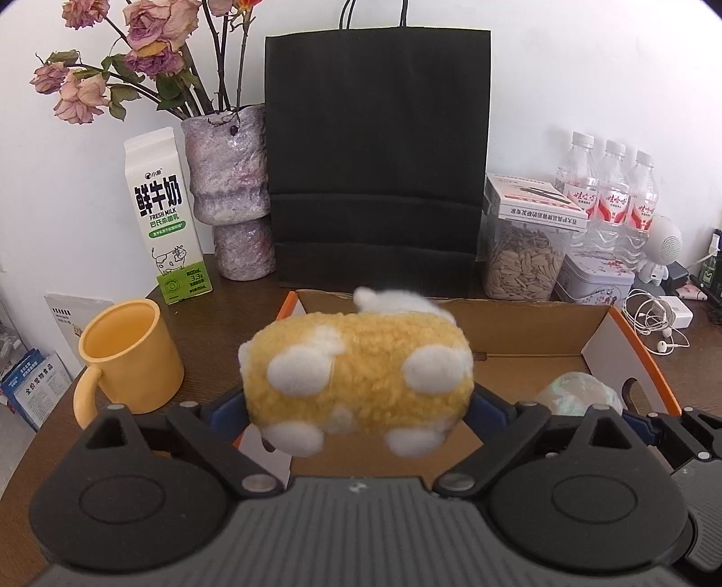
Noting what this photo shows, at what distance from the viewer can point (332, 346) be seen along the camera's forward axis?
0.112m

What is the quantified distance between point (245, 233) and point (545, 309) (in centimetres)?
37.9

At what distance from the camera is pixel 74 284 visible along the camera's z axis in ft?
2.307

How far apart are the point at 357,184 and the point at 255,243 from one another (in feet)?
0.555

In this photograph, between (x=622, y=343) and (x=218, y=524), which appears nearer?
(x=218, y=524)

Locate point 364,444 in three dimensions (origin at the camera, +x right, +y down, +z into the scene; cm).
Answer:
(0.5, 11.5, 25.7)

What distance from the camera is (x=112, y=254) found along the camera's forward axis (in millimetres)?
621

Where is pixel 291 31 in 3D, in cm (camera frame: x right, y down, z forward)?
(-9.4, -37.9, 35.3)

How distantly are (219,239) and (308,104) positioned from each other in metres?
0.225

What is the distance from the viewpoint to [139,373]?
251 millimetres

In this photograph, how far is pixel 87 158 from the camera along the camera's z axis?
0.491 metres

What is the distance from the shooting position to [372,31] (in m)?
0.277

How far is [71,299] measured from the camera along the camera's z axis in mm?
738

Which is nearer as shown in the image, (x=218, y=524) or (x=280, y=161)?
(x=218, y=524)

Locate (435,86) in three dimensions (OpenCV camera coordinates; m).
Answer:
(0.080, -0.226, 0.295)

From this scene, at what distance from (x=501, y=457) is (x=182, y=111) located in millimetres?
473

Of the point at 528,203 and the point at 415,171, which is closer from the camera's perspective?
the point at 528,203

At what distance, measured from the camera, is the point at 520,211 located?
29.6 cm

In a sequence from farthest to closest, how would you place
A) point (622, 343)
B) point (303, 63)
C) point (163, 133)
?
point (163, 133), point (303, 63), point (622, 343)

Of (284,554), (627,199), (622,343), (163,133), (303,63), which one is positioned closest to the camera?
(284,554)

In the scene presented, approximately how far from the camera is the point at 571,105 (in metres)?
0.353

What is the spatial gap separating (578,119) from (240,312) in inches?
21.67

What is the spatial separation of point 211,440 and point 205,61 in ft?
1.749
